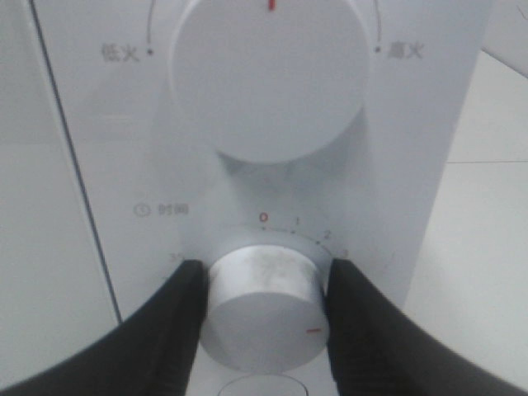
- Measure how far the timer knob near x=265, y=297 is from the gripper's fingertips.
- 0.017 meters, roughly.
